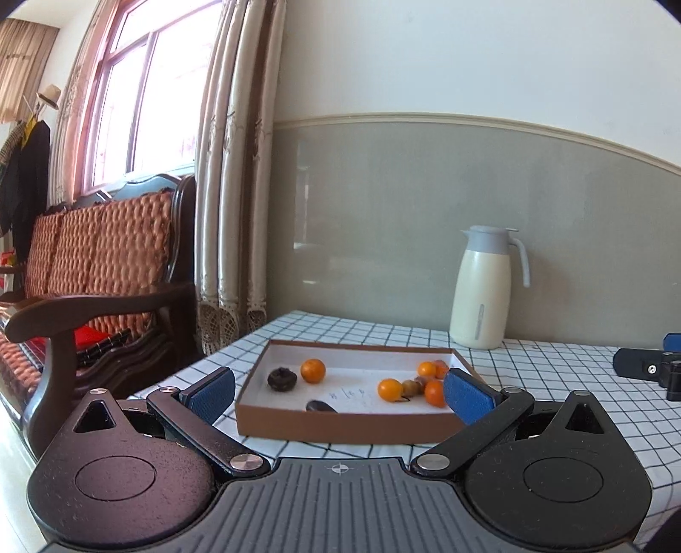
How far off is the wooden sofa at (94, 272) from whoever took this picture?
a: 1872 millimetres
b: 957 millimetres
b: 957 millimetres

Determine the distance from the shallow brown box at (341, 423) to the cream thermos jug at (483, 289).
a: 708 millimetres
b: 454 millimetres
b: 454 millimetres

Tell me if the cream thermos jug at (483, 289) is beyond 300 millimetres from the camera.
a: Yes
b: No
a: Yes

If I'm looking through this camera, how far away is the spot at pixel (436, 175)?
a: 381 millimetres
b: 1479 millimetres
c: 750 millimetres
d: 2915 millimetres
c: 750 millimetres

